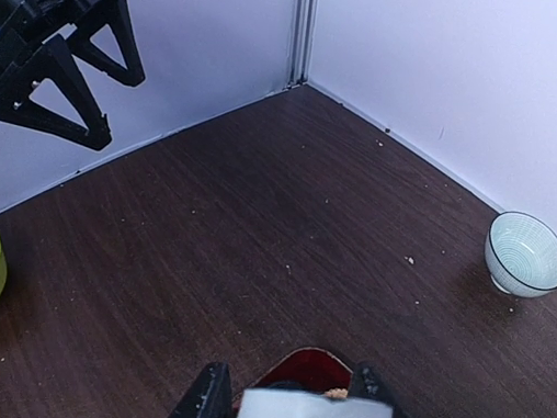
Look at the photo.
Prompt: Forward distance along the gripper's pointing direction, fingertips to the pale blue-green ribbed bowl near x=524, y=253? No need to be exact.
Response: 252 mm

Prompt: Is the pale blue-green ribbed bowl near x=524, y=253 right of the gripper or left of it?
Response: right

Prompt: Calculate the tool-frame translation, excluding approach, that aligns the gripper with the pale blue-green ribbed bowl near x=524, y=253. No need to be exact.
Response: right by 292 mm / down by 148 mm

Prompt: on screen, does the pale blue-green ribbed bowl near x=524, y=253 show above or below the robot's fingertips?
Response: above

